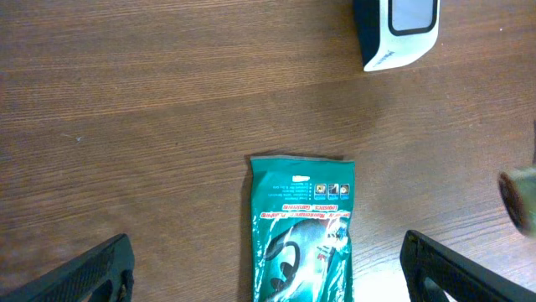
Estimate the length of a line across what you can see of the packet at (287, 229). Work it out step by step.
Actual span ≈ 12.4 cm
Endpoints: (252, 229), (347, 229)
Apparent span = 347 - 252 = 95 px
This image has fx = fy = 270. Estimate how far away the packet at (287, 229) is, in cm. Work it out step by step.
Depth = focal length · actual span / apparent span = 270 · 12.4 / 95 = 35.2 cm
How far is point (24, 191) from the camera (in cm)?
28.7
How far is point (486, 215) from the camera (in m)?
0.43
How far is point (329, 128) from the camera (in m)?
0.37
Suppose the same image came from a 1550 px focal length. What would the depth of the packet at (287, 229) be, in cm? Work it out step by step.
Depth = focal length · actual span / apparent span = 1550 · 12.4 / 95 = 202.3 cm
